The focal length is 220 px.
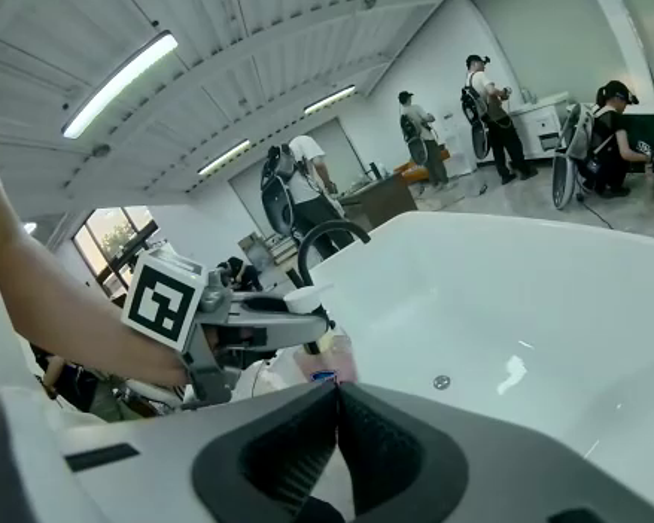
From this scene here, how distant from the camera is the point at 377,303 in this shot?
1266 mm

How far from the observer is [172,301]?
0.542 feet

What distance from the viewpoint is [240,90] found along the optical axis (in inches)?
114.33

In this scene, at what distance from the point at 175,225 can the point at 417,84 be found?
6.005 m

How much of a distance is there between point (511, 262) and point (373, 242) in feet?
2.365

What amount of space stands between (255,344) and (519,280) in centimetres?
84.9

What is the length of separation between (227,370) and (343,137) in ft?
17.761

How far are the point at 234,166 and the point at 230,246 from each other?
5.937ft

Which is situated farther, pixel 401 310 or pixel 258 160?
pixel 258 160

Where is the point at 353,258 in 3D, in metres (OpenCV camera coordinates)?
(0.148, -0.017, 1.234)

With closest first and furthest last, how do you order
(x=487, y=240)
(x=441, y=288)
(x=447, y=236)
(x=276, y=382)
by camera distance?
(x=487, y=240), (x=447, y=236), (x=441, y=288), (x=276, y=382)

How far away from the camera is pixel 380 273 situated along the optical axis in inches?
49.52

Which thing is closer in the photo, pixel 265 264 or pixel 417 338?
pixel 417 338

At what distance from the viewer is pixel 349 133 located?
4.737m

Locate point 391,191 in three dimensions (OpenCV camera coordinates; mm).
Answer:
(555, -621, 1887)

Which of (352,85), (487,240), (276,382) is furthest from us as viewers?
(352,85)

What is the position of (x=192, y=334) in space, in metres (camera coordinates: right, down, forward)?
(-0.114, 0.060, 0.170)

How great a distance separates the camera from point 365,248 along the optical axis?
123.7cm

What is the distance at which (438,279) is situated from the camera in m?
1.144

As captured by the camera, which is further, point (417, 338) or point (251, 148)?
point (251, 148)

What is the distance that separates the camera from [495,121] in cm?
213.7

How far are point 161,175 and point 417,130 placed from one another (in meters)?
4.713

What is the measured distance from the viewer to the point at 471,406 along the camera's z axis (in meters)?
0.586
